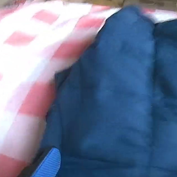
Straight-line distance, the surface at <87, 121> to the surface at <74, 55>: 0.175 metres.
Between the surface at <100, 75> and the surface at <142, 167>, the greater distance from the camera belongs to the surface at <100, 75>.
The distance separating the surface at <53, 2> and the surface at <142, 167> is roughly 0.448 metres.
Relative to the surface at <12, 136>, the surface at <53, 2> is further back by 0.247 metres.
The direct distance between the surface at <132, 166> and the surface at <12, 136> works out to 0.136 metres.
